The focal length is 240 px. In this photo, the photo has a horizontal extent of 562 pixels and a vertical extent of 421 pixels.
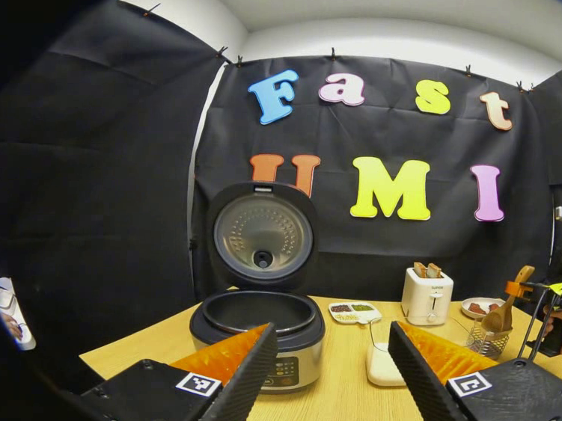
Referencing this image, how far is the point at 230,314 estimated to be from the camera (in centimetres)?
39.6

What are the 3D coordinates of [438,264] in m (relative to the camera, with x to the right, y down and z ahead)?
(0.619, 0.246, 0.782)

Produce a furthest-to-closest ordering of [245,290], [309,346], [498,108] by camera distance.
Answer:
[498,108] → [245,290] → [309,346]

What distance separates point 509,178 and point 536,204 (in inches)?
7.98

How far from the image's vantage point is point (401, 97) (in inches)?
34.71

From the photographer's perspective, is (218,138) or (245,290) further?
(218,138)

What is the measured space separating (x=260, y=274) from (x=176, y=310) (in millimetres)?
775

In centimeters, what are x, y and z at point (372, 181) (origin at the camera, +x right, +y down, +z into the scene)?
(36.1, -13.7, 90.3)

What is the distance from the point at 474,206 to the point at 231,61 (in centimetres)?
155.5

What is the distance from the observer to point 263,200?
446 millimetres

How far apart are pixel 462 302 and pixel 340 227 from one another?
59.3cm

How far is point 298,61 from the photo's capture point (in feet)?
3.44

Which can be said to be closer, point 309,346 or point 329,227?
point 309,346

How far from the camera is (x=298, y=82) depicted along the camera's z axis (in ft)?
3.39

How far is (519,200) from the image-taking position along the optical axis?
65.2cm

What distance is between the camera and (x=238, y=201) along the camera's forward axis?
1.473ft

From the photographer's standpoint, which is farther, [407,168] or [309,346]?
[407,168]

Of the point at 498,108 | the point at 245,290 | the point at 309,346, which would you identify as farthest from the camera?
the point at 498,108

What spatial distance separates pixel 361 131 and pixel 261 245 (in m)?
0.74

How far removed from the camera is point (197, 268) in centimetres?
107.9

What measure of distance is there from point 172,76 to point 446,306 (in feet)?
4.70

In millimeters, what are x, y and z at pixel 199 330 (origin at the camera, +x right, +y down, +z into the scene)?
(-133, 194, 299)

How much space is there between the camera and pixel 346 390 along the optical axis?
11.70 inches
